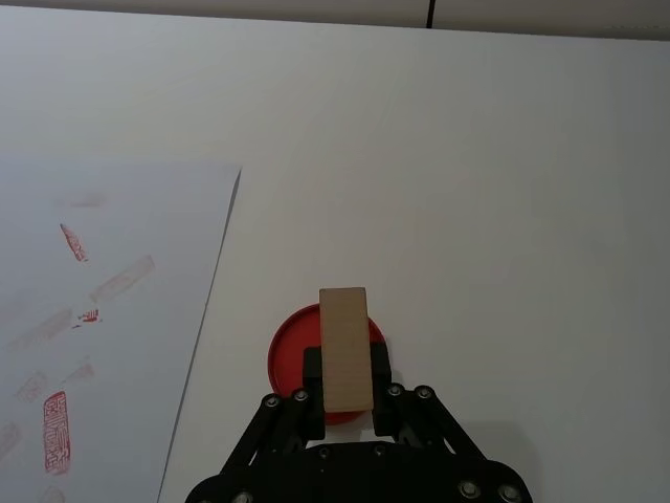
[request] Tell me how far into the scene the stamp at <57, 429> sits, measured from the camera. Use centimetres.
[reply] 22.2
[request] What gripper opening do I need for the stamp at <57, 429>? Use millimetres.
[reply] 14
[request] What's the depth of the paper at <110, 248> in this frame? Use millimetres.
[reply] 272
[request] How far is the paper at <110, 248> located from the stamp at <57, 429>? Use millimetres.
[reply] 111
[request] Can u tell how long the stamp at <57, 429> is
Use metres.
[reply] 0.042
